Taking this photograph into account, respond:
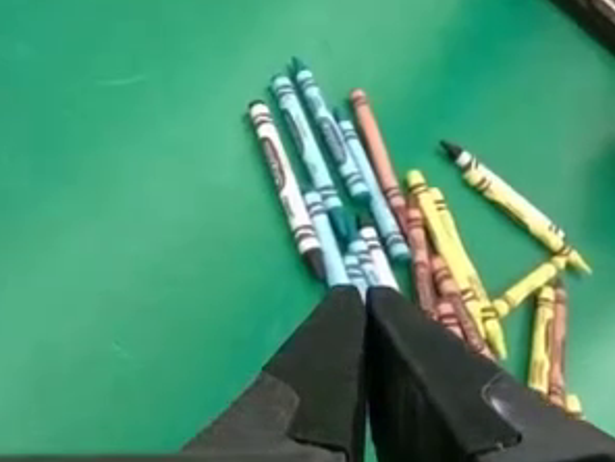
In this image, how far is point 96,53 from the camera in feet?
0.90

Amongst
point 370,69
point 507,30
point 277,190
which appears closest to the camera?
point 277,190

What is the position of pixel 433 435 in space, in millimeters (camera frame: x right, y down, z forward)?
(13, 21, 69)

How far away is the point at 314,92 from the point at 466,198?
105 mm

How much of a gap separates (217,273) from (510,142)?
0.27 metres

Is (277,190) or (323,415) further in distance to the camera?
(277,190)

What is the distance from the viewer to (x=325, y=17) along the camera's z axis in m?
0.40

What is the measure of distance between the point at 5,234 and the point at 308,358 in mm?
158

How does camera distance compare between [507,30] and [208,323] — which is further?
[507,30]

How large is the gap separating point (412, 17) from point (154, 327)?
334 millimetres

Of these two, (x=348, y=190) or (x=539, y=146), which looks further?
(x=539, y=146)

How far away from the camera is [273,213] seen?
0.918 feet

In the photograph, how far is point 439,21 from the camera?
49.3 centimetres

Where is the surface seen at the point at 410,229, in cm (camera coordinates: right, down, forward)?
(4.7, -0.1, 30.6)

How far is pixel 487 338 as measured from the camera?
292 mm

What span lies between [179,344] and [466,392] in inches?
6.35

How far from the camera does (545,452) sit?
5.9 cm

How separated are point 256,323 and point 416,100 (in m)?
0.21

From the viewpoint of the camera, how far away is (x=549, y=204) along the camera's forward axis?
41.7 centimetres

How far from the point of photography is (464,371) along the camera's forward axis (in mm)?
76

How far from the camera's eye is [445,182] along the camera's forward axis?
0.37m

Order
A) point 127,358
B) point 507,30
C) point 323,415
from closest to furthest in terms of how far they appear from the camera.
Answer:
point 323,415 → point 127,358 → point 507,30

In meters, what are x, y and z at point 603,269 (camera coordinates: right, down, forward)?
(0.179, 0.023, 0.408)
